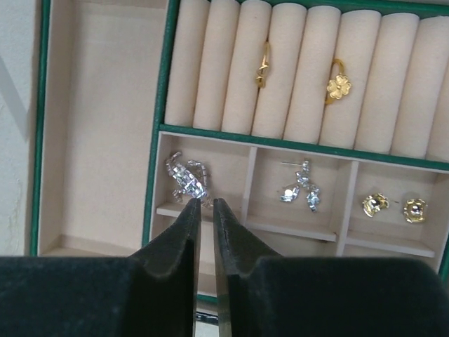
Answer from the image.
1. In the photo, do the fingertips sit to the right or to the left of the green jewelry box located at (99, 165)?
Right.
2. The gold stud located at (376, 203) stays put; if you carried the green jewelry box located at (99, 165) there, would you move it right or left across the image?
Right.
